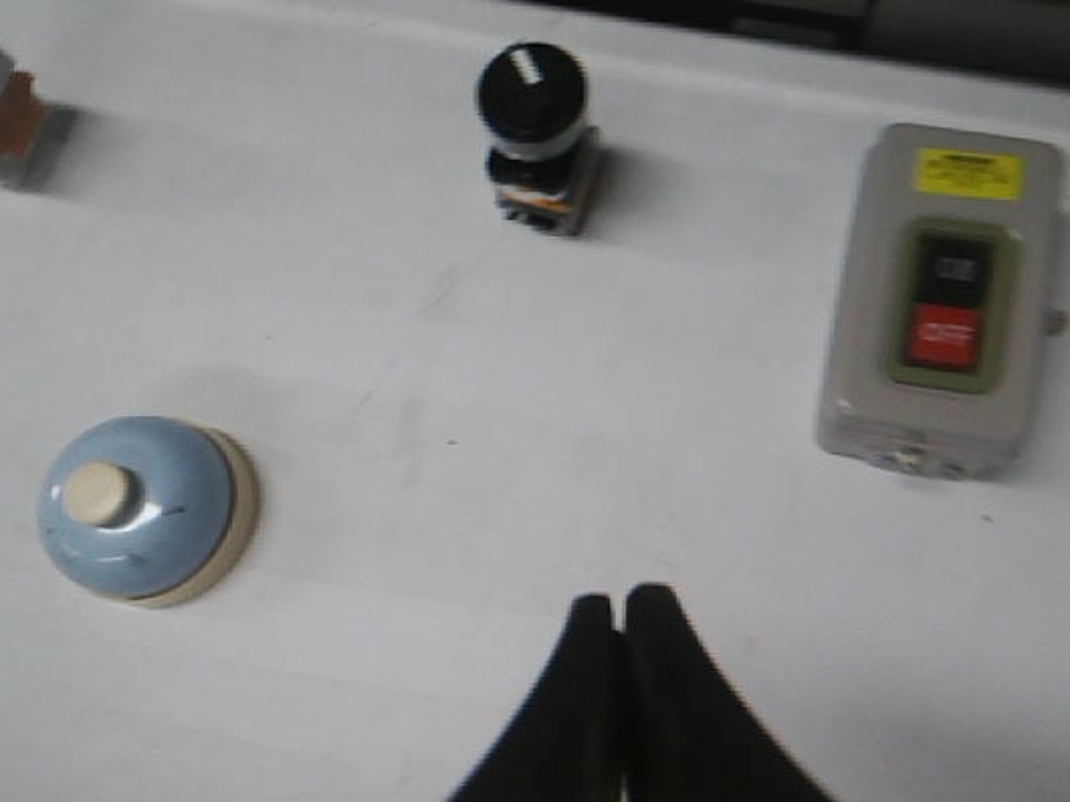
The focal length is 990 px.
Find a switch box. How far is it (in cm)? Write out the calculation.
Pixel: (941, 304)
Edges: (915, 471), (972, 134)
Apparent size = √((972 - 915)² + (471 - 134)²) = 342 px
Actual size ≈ 10.8 cm
Depth = focal length · actual size / apparent size = 990 · 10.8 / 342 = 31.3 cm
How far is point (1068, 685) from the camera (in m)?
0.32
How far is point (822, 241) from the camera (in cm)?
36.5
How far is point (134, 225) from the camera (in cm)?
37.7
